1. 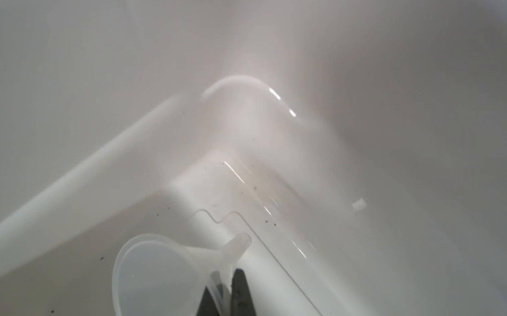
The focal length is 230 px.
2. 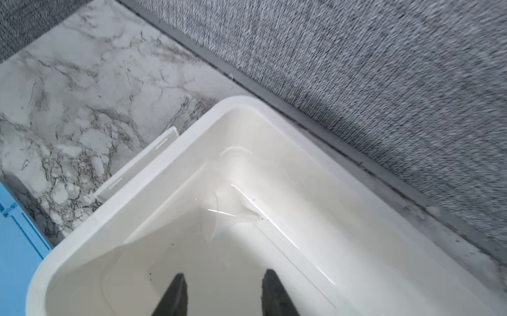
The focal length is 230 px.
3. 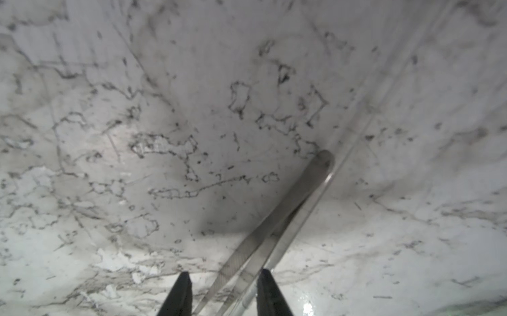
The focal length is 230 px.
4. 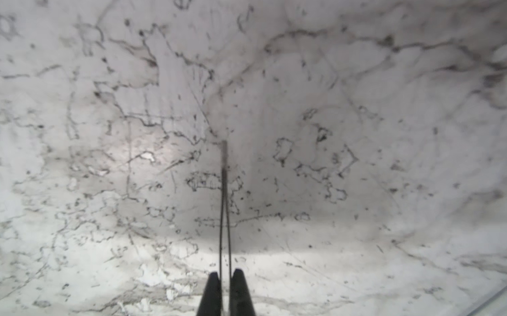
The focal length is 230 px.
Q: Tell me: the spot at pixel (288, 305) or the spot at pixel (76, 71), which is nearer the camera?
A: spot at pixel (76, 71)
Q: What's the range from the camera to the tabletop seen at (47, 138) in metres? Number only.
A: 0.075
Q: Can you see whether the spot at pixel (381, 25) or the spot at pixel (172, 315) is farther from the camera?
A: spot at pixel (172, 315)
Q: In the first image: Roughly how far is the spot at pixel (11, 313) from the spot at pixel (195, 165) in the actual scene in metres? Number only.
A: 0.165
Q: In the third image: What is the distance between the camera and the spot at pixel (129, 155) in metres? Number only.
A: 0.072
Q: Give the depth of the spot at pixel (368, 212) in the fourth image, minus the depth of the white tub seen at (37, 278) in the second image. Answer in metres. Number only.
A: -0.034
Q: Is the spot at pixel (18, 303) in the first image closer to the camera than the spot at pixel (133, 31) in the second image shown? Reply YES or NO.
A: YES
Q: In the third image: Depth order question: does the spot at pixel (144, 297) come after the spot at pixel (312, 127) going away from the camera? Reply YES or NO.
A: YES
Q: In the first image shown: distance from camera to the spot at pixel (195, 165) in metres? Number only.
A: 0.194
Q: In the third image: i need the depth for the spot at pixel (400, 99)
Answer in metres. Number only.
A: 0.079
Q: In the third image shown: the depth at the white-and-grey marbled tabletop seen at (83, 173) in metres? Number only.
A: 0.073
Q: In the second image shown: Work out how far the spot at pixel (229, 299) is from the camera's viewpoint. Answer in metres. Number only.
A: 0.303
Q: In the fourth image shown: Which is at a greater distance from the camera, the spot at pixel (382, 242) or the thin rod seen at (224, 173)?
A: spot at pixel (382, 242)
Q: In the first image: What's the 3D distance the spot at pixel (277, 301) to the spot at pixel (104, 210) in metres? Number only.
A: 0.158
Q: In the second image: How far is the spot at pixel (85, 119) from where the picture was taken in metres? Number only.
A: 0.359
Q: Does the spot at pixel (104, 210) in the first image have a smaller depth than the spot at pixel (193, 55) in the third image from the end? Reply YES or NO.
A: YES
